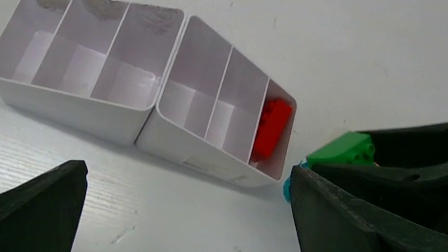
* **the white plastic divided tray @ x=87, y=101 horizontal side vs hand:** Left
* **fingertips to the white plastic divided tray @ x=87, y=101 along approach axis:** 11.9cm
